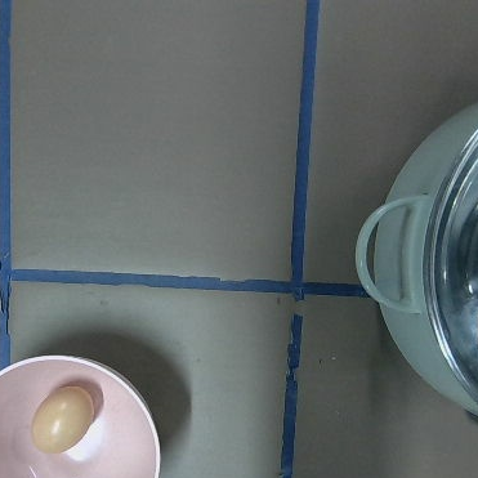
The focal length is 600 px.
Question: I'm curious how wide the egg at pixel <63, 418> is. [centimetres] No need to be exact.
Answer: Just about 6 centimetres.

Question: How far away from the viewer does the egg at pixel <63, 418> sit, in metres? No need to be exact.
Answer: I'd estimate 0.46 metres.

